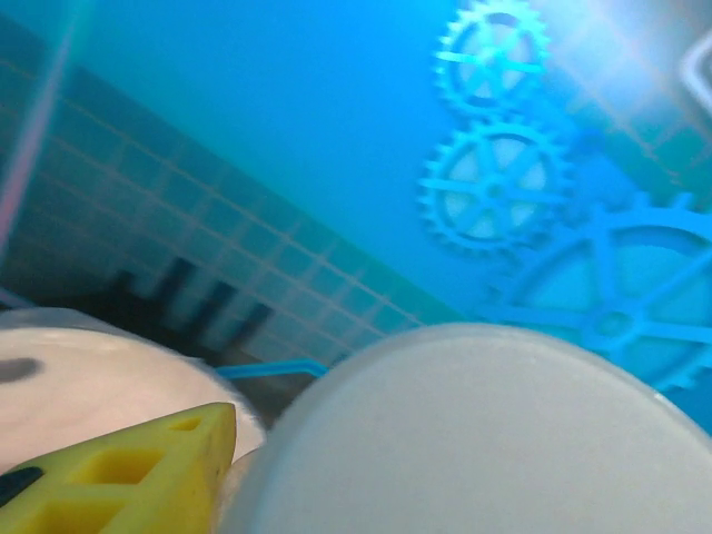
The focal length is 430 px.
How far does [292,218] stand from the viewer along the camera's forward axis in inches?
14.89

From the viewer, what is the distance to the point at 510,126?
0.34 meters

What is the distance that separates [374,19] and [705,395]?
1.779 ft

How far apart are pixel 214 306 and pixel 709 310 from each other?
0.50m

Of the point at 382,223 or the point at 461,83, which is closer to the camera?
the point at 461,83

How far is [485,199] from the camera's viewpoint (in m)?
0.37

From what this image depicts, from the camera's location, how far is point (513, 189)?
36.5cm

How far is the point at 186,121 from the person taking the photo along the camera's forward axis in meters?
0.33

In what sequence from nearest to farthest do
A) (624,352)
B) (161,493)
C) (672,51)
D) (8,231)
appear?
(161,493) < (672,51) < (8,231) < (624,352)

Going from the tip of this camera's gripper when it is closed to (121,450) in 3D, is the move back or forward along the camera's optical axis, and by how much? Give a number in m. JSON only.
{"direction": "back", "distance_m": 0.026}

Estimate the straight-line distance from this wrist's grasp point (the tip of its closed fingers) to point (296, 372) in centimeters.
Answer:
39.7

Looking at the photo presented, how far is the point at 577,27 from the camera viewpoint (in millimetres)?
300

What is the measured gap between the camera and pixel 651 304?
428mm

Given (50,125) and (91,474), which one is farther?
(50,125)

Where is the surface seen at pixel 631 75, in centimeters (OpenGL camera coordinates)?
(20.4, 14.1, -31.7)

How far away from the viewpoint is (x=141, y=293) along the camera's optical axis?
420mm

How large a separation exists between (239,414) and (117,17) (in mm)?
292

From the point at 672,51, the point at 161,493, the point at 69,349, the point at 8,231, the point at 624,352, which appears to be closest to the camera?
the point at 161,493

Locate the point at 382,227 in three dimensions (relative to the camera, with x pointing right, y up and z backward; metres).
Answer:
(0.023, 0.034, -0.383)

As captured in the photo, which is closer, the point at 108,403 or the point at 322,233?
the point at 108,403

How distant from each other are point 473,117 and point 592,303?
0.23m

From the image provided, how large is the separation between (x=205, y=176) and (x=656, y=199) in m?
0.38

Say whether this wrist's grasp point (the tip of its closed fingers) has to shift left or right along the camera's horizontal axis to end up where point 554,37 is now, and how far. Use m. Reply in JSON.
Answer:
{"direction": "right", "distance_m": 0.139}

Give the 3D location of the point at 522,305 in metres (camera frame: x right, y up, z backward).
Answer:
(0.165, -0.039, -0.428)

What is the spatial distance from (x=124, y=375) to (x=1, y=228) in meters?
0.20

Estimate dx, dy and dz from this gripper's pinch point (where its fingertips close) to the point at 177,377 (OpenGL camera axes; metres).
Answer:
(-0.131, -0.047, -0.221)

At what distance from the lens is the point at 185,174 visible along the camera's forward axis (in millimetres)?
356
